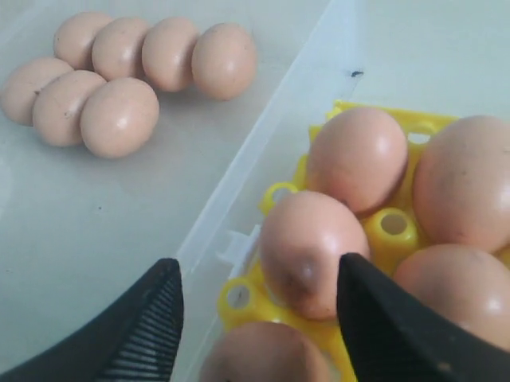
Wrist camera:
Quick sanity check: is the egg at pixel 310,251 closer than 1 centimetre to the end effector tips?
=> no
